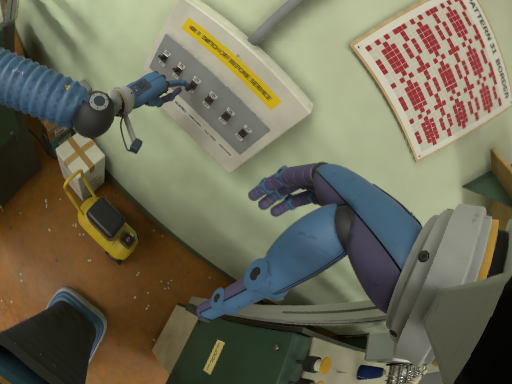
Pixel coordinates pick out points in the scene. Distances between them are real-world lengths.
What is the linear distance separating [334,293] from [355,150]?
1.187 m

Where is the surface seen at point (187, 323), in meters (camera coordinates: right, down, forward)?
(-0.435, 0.835, 0.976)

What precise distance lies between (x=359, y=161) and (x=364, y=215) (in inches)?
23.19

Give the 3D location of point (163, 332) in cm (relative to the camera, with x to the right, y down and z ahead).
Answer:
(-70.1, 106.6, 107.5)

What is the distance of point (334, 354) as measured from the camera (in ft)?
1.718

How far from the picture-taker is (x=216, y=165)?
79.9 cm

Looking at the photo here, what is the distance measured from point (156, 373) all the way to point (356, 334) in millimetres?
2735

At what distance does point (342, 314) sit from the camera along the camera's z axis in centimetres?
33.1

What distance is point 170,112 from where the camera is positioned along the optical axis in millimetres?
579

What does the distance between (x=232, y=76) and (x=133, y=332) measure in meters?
1.691

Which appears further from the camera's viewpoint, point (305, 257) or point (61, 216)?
point (61, 216)

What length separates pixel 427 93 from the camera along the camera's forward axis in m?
0.332

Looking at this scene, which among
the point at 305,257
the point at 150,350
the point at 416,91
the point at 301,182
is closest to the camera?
the point at 305,257

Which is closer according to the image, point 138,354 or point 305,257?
point 305,257

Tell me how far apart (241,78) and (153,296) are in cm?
156.1

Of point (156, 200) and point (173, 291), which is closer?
point (156, 200)

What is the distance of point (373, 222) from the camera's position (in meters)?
0.066

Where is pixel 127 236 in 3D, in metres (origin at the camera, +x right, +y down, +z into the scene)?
(-0.775, 0.268, 0.966)

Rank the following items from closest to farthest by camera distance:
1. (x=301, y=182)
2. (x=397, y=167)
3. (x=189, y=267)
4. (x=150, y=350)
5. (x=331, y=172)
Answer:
(x=331, y=172) → (x=301, y=182) → (x=397, y=167) → (x=150, y=350) → (x=189, y=267)

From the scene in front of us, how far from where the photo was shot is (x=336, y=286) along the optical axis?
3.836 ft

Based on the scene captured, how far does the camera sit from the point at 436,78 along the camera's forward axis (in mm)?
291

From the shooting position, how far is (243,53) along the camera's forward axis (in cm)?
39.1

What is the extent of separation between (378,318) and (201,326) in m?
0.849
